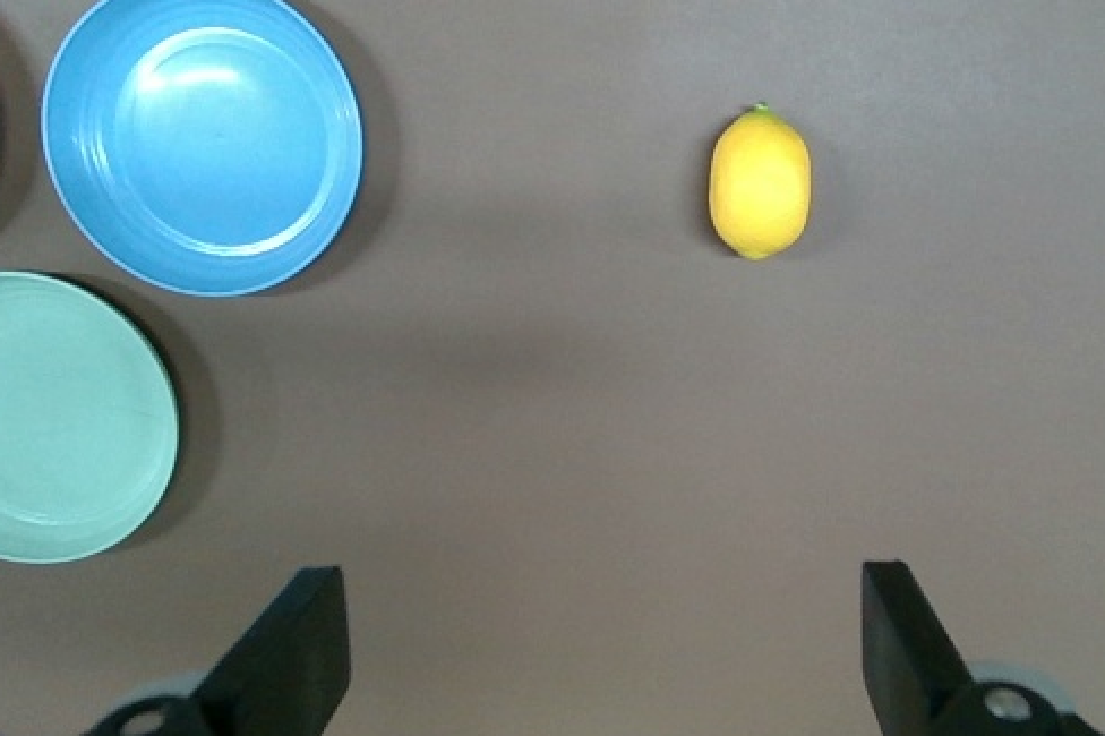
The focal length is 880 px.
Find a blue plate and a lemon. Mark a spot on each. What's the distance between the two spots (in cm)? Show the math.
Blue plate: pixel (202, 118), depth ≈ 55.0 cm
Lemon: pixel (761, 157), depth ≈ 49.6 cm
Gap across the image ≈ 34.8 cm
Depth gap = 55.0 - 49.6 = 5.4 cm
Total distance = sqrt(gap across the image^2 + depth gap^2) = sqrt(34.8^2 + 5.4^2) = 35.2 cm
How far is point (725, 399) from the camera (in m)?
0.58
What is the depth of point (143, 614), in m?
0.61
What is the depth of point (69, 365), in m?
0.57
